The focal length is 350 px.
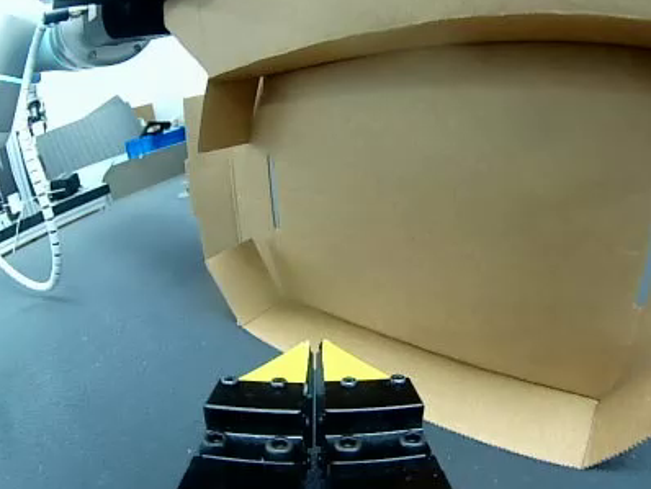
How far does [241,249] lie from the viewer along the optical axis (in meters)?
0.207

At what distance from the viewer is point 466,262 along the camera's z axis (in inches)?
5.09

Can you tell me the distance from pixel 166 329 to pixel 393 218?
15.9 cm

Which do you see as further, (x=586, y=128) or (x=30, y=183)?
(x=30, y=183)

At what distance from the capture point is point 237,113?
0.587 feet

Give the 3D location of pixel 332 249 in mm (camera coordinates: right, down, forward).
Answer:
(4, 3, 177)

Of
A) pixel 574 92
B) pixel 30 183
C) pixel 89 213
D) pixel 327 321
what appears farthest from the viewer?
pixel 89 213

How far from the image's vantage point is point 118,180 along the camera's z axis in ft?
4.784

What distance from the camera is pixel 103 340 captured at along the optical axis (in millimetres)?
194

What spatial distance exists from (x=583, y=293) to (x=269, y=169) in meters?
0.167

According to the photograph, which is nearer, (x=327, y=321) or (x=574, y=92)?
(x=574, y=92)

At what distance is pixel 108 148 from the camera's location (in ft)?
8.249

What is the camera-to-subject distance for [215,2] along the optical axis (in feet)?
0.402

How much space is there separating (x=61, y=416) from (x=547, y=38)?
269mm

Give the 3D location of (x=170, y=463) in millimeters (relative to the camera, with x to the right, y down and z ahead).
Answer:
(-63, 92, 111)

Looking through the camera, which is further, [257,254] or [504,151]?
[257,254]

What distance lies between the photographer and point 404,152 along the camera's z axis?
0.133 meters

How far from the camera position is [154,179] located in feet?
5.617

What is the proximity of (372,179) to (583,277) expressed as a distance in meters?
0.097

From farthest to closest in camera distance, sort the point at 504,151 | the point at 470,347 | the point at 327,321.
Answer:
1. the point at 327,321
2. the point at 470,347
3. the point at 504,151

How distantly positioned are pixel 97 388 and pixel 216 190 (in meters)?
0.149

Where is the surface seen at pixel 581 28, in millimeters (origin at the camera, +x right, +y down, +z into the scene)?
(71, -58, 61)

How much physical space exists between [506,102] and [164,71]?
3795 millimetres
